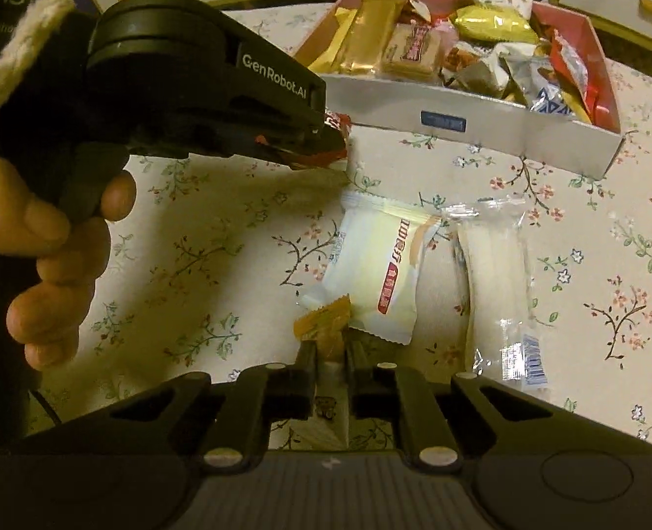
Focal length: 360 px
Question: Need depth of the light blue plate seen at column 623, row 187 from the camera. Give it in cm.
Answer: no light blue plate in view

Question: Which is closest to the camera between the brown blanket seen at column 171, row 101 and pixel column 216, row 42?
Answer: not in the image

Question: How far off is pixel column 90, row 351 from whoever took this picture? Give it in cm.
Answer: around 22.0cm

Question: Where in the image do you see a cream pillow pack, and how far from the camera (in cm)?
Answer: column 379, row 272, 19.6cm

